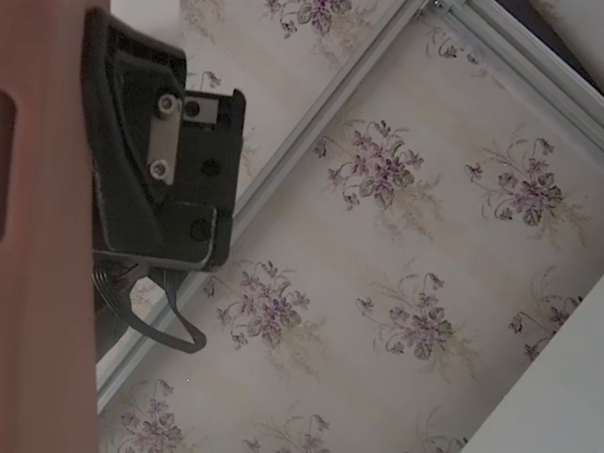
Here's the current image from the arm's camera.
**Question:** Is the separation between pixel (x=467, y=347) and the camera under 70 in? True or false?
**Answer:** true

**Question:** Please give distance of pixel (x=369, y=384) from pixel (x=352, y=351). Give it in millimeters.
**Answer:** 46 mm

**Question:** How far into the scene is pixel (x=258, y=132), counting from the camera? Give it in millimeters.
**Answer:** 831 mm

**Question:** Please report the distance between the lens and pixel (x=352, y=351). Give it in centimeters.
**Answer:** 82.0 cm

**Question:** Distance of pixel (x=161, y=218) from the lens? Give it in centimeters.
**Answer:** 20.6 cm

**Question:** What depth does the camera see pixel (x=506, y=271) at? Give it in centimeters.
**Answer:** 87.3 cm

